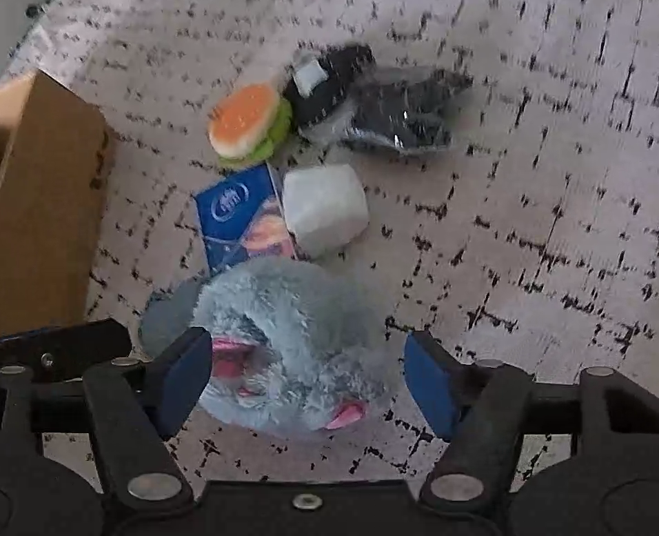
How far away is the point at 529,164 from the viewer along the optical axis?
0.868 feet

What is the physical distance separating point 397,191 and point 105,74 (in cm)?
32.2

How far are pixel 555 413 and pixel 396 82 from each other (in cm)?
22.9

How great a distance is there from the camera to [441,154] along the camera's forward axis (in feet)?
0.923

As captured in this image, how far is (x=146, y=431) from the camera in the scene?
0.233 feet

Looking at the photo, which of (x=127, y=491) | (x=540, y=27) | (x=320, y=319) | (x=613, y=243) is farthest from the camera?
(x=540, y=27)

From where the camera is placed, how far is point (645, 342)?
22.1 cm

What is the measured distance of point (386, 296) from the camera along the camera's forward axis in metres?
0.269

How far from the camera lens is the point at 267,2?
375mm

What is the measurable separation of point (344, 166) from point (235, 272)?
9.1 cm

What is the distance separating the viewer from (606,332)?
9.01 inches

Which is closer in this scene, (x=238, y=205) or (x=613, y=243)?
(x=613, y=243)

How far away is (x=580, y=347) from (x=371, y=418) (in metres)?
0.110

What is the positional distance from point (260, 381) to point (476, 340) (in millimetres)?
109

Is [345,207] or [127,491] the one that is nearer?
[127,491]

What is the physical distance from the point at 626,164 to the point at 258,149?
216mm

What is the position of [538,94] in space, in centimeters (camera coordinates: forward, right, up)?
(27.3, 12.4, 9.9)

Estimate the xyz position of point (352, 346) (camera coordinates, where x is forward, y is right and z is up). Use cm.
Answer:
(21.3, 1.0, -3.3)

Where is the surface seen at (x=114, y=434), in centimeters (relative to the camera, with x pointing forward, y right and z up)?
(6.9, -3.1, -2.5)

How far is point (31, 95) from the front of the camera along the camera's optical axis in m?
0.298

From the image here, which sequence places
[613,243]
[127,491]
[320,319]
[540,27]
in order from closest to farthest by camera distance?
1. [127,491]
2. [320,319]
3. [613,243]
4. [540,27]

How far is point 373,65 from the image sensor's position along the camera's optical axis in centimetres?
29.6
